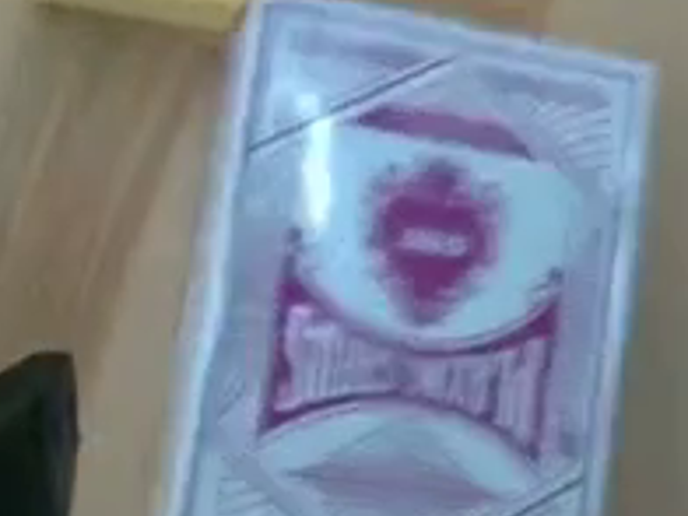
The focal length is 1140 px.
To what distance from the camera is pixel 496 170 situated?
0.171 meters

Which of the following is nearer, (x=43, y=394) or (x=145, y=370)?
(x=43, y=394)

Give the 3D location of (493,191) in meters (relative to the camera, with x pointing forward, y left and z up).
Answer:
(0.171, -0.022, 0.010)

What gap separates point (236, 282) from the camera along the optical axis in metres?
0.163

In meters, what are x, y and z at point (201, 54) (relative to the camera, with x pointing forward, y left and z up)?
(0.181, 0.023, 0.033)

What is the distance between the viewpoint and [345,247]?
6.53 inches

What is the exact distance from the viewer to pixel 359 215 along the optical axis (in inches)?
6.55

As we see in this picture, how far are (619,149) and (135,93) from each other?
0.250 feet

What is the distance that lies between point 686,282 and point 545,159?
4.4 cm

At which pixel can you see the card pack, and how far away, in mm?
(408, 345), 168 mm

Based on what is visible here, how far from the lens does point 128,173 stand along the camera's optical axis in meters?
0.178

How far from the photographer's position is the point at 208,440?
6.35 inches

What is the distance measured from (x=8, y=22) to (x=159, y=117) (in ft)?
0.090

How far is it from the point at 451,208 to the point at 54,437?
8.6cm

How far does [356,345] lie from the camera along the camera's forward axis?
0.166m

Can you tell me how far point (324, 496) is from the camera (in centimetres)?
16.4

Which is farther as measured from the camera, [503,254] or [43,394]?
[503,254]
